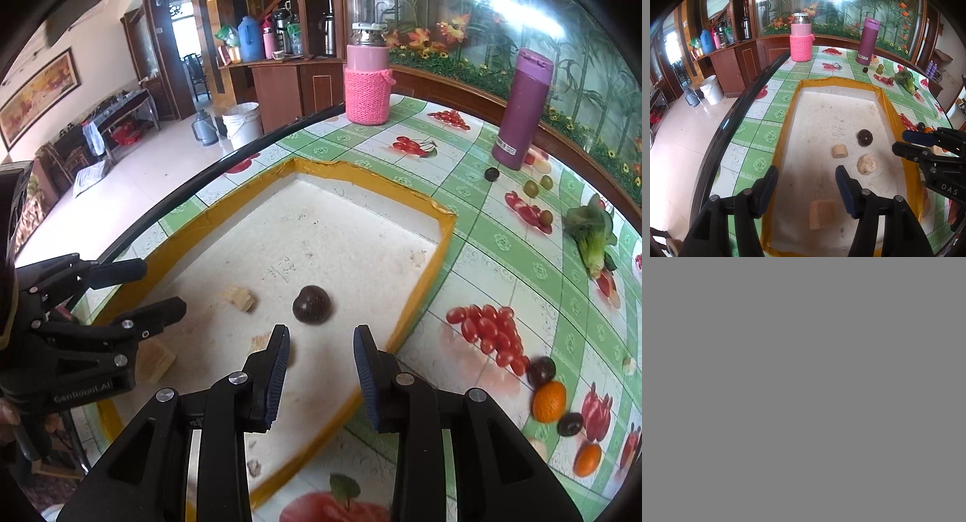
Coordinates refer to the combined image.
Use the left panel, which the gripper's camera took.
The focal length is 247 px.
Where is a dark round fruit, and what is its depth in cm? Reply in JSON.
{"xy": [312, 303], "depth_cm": 16.5}
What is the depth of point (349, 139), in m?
0.334
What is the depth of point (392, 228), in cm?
22.4
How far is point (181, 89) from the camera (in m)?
2.380
